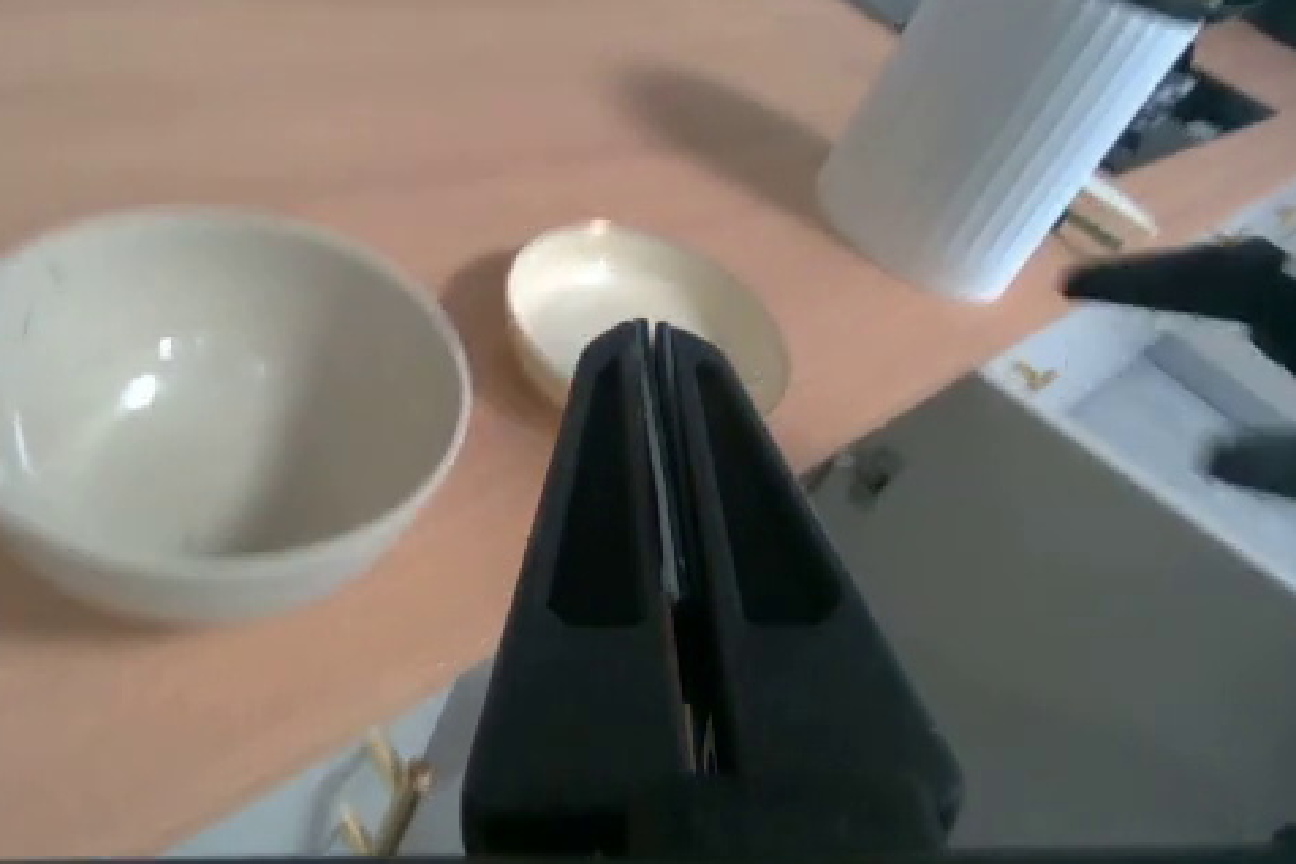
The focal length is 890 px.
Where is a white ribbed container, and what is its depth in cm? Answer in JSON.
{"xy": [990, 101], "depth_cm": 49.4}
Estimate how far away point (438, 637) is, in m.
0.303
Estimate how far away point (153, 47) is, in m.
0.486
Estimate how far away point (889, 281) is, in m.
0.579
